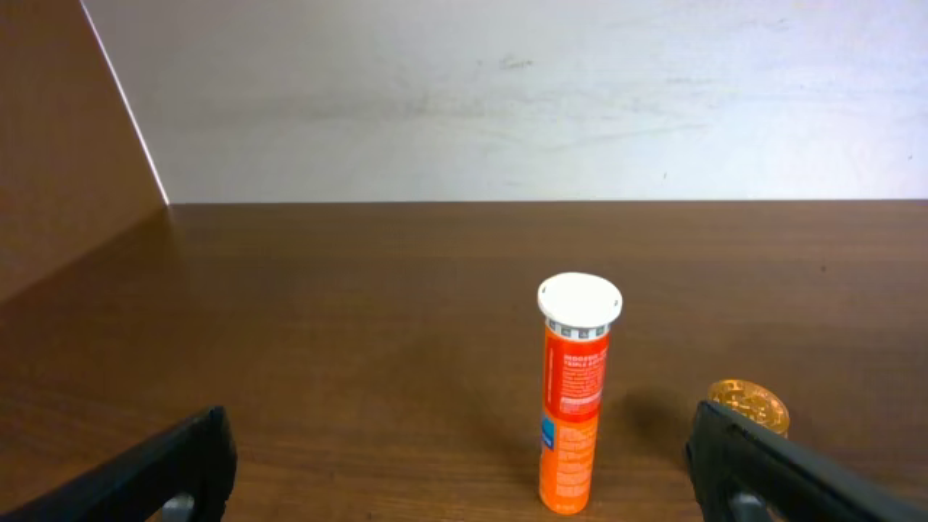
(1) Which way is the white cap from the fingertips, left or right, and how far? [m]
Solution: right 0.045 m
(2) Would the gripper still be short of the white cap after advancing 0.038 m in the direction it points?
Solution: yes
